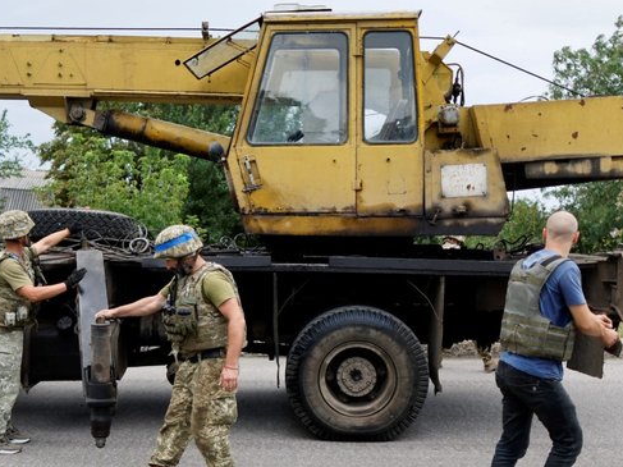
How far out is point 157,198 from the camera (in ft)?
48.1

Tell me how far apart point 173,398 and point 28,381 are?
2.13 meters

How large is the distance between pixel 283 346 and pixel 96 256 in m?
1.73

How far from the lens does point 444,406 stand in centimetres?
891

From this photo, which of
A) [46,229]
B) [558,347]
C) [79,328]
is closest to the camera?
[558,347]

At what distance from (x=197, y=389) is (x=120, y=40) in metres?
3.52

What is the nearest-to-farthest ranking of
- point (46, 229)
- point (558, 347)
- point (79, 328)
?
point (558, 347), point (79, 328), point (46, 229)

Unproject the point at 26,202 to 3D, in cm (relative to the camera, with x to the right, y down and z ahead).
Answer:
(-1112, -121, 3965)

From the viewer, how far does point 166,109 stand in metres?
25.6

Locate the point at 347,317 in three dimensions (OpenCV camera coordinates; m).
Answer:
(0.26, 0.61, 7.45)

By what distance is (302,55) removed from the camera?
7.57 metres

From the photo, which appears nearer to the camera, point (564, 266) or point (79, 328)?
point (564, 266)

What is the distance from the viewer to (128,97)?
326 inches

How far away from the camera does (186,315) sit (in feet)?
19.1

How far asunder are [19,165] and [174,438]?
61.5 feet

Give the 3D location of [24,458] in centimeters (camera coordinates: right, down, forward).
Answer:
(-194, 152, 679)

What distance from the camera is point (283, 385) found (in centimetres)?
1002

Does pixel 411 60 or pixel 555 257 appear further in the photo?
pixel 411 60

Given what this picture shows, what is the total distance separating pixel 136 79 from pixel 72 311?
194cm

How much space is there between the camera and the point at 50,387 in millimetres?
9650

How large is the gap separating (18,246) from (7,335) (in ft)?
2.06

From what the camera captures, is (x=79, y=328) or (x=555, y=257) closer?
(x=555, y=257)

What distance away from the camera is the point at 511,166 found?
26.2ft
